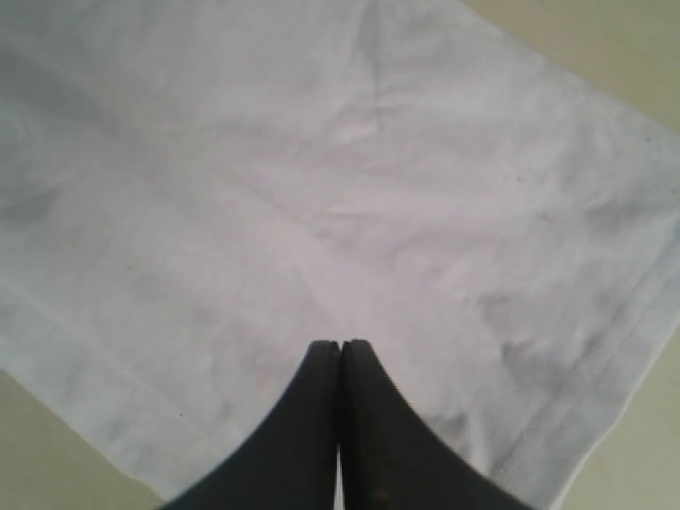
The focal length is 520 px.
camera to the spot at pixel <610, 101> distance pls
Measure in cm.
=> 21.2cm
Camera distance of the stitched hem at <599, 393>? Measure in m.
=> 0.204m
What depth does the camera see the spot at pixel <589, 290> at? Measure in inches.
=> 8.1in
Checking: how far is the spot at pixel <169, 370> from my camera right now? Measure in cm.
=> 21.0cm
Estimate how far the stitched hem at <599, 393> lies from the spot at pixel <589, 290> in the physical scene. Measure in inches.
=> 1.6in
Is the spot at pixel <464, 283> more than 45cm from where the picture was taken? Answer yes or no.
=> No
